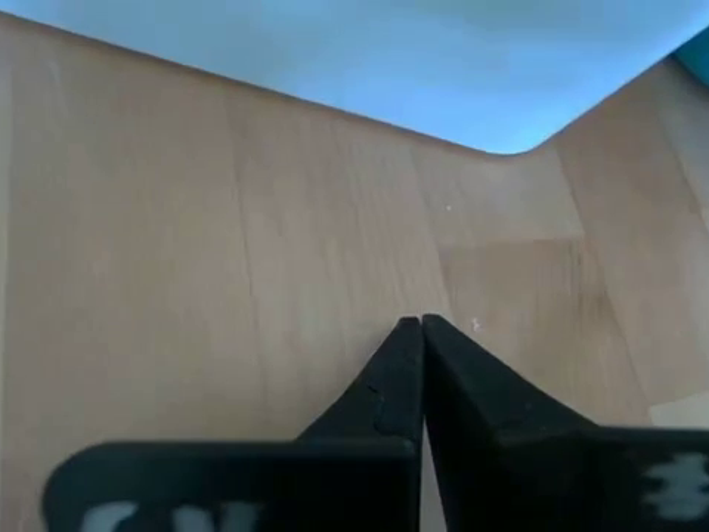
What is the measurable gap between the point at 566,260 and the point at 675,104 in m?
0.082

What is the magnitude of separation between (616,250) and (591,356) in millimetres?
33

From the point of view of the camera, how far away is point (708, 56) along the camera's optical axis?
0.157 m

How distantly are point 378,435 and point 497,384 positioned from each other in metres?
0.023

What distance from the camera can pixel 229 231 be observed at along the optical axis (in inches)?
4.16

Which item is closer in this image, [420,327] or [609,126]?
[420,327]

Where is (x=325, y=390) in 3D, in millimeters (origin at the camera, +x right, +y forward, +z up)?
(-6, 99, -26)

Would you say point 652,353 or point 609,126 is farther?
point 609,126

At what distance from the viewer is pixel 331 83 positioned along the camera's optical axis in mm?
115

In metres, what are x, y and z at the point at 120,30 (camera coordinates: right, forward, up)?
(-0.054, 0.111, 0.054)

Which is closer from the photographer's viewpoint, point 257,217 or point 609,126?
point 257,217

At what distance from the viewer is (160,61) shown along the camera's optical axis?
0.115 meters

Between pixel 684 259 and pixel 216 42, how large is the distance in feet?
0.457

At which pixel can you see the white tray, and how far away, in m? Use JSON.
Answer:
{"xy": [383, 67], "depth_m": 0.108}

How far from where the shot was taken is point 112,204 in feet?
0.337

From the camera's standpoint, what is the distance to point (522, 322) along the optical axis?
11.7 centimetres

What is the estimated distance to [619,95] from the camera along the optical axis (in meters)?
0.154

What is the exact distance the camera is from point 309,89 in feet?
0.385
